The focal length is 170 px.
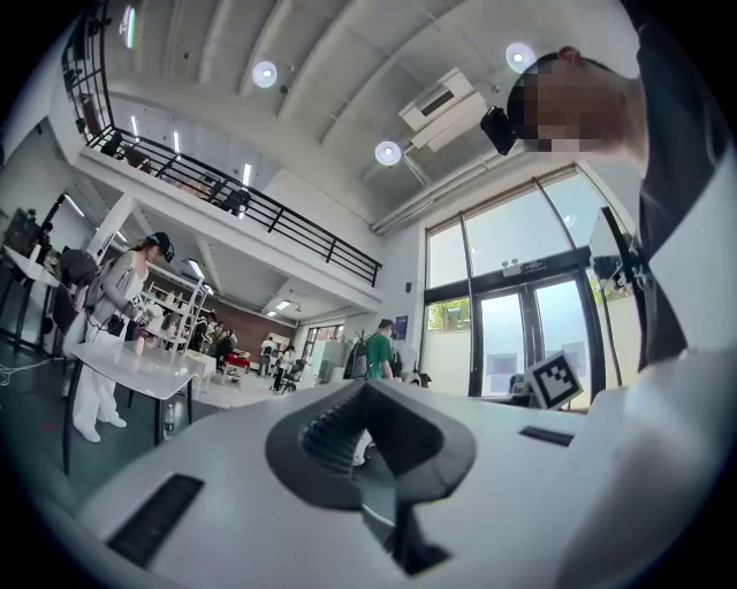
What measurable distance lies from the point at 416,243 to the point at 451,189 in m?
1.406

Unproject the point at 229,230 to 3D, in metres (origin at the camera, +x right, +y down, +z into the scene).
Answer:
(-2.137, -1.017, 2.254)

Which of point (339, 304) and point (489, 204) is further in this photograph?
point (339, 304)

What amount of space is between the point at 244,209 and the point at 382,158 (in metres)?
2.941

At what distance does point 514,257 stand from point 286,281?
14.465ft

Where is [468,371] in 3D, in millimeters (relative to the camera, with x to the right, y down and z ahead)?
(1498, 1114, 2202)

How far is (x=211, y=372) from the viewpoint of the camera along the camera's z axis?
2.510 meters

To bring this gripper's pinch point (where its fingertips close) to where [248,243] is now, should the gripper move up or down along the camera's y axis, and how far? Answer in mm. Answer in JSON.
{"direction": "up", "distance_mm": 879}

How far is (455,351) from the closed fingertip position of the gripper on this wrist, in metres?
2.891

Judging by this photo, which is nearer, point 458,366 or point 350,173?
point 458,366

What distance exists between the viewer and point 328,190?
3959 mm

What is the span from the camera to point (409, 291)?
3322 mm

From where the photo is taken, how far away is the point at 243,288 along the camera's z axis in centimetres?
465.8

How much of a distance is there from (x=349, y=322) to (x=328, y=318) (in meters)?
1.131

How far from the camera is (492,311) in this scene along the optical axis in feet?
7.408

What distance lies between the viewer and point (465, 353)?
234.1 cm

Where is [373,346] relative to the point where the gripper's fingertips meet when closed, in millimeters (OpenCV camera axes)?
(82, 499, 1685)

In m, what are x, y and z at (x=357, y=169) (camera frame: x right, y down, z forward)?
(-0.212, -3.514, 4.259)

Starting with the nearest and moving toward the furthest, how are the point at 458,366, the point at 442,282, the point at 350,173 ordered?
the point at 458,366
the point at 442,282
the point at 350,173

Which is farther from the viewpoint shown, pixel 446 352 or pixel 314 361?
pixel 314 361

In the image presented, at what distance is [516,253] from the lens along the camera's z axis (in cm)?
223.9

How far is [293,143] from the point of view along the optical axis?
3401mm

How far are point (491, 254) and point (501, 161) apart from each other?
1904mm

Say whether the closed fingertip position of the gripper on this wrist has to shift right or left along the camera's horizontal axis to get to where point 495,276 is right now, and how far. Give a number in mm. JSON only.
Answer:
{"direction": "right", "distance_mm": 2018}

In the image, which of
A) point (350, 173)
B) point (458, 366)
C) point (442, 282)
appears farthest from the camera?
point (350, 173)

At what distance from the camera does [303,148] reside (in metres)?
3.568

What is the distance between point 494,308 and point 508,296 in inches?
10.95
